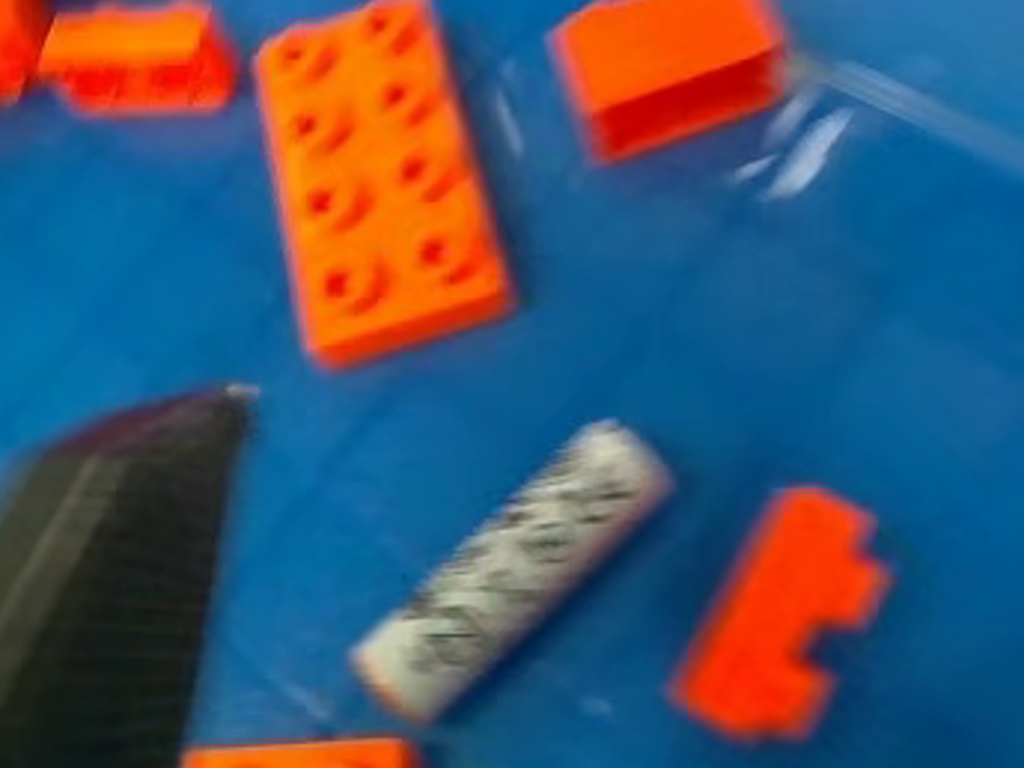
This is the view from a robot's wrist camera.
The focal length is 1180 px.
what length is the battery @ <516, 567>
2 in

